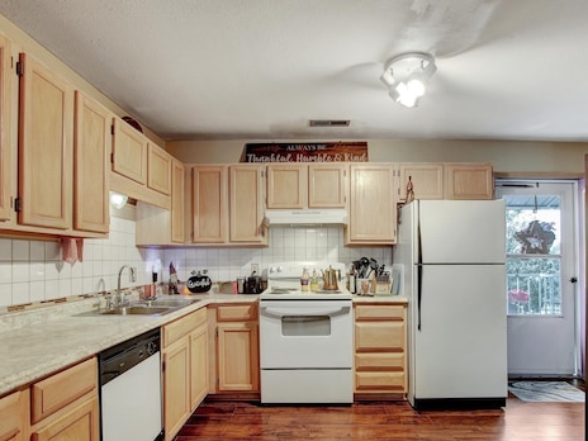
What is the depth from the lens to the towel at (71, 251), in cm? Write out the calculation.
Opposite edges: (71, 237), (71, 264)
Physical size parallel to the image plane ≈ 16.6 cm
Size in the image = 264 - 237 = 27 px
Focal length ≈ 360 px
Distance = focal length * physical size / size in the image = 360 * 16.6 / 27 = 221.3 cm
